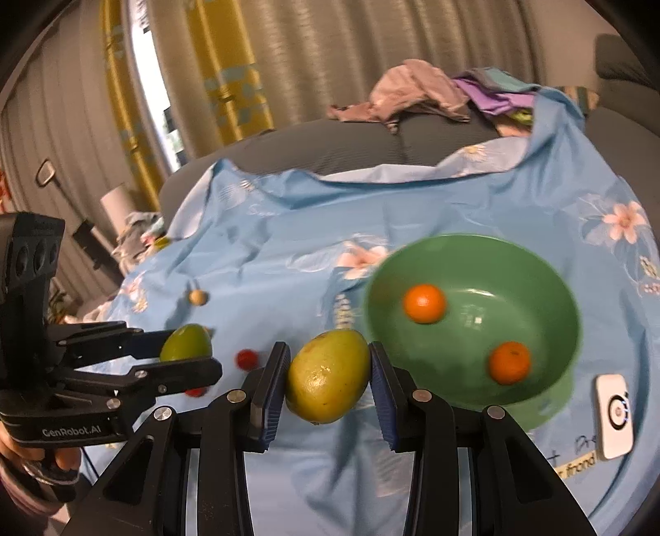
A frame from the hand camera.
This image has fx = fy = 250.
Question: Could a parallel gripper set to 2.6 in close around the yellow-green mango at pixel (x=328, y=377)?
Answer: yep

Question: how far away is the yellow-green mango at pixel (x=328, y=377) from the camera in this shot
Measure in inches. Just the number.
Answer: 4

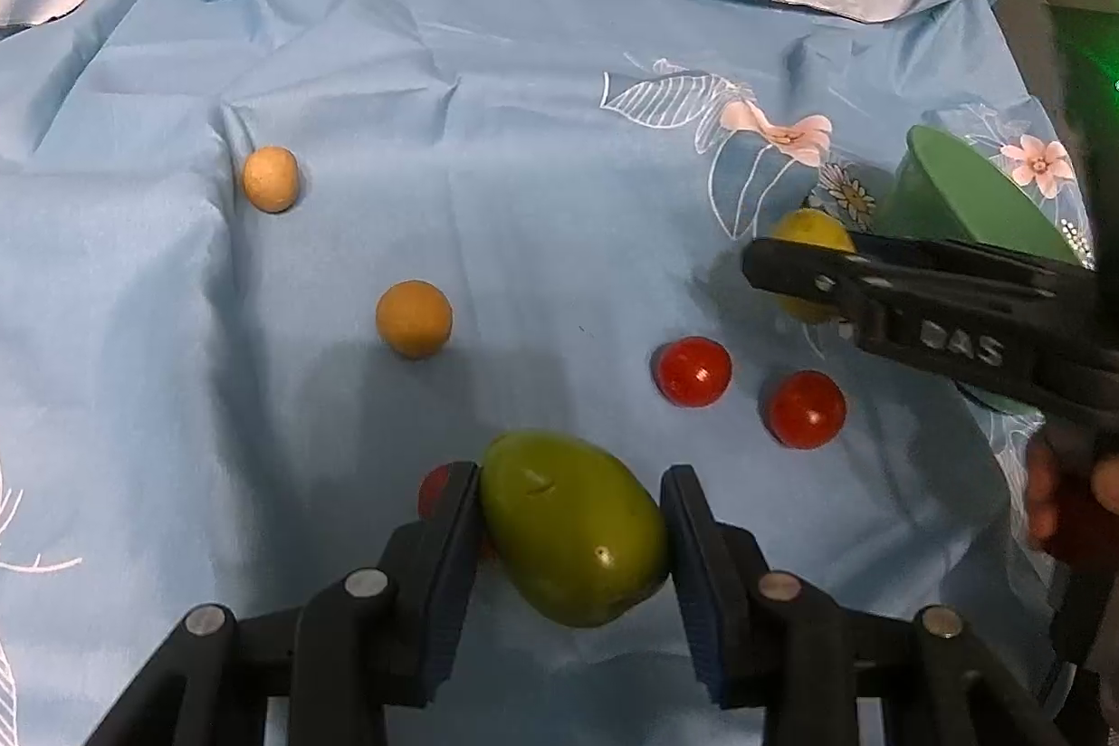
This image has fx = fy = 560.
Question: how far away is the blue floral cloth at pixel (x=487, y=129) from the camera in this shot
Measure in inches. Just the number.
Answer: 10

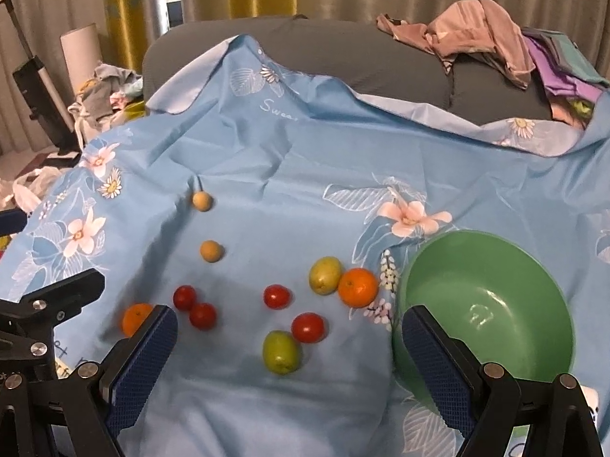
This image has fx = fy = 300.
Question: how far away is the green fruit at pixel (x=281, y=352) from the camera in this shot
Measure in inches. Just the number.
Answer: 10

